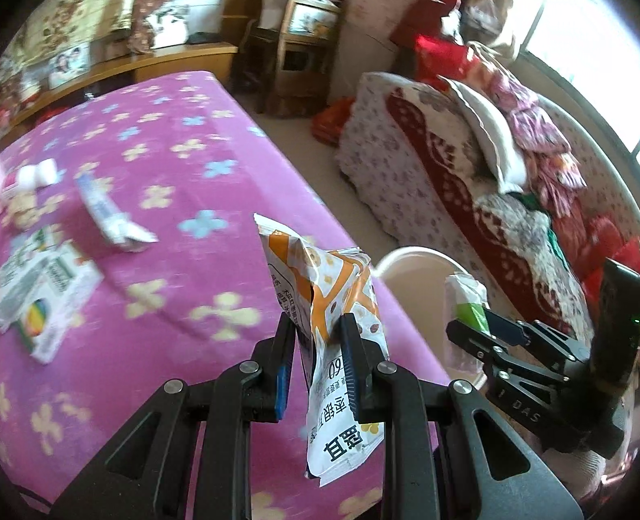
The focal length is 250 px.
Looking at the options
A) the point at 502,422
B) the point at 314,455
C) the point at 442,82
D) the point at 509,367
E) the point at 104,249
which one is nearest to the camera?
the point at 502,422

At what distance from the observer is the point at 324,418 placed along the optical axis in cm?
9.4

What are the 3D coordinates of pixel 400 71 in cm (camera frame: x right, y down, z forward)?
(50.0, -116.6, 116.5)

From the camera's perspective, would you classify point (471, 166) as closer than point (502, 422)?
No

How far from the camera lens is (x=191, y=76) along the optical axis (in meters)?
0.450

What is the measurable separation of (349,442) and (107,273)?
231 mm

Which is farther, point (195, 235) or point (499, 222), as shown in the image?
point (499, 222)

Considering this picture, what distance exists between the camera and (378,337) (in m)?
0.132

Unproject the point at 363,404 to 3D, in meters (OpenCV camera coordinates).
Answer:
(0.013, 0.043, 0.065)

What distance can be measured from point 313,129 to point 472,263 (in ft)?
3.340

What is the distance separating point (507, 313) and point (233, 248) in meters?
0.695

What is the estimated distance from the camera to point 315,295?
101 mm

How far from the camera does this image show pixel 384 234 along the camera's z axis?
93.7 centimetres

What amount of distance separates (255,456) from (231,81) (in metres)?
1.788

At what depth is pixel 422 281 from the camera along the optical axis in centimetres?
46.7

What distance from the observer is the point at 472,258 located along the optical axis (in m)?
0.604

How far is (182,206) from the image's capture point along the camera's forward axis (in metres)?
0.229

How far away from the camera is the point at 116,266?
0.173 m

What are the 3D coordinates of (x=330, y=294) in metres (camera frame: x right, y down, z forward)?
(0.005, 0.015, 0.110)

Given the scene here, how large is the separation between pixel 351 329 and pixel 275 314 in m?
0.107

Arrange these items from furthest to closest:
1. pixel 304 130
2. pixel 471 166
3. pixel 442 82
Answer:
1. pixel 304 130
2. pixel 442 82
3. pixel 471 166

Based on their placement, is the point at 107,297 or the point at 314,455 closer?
the point at 314,455

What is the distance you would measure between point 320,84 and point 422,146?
3.047 ft
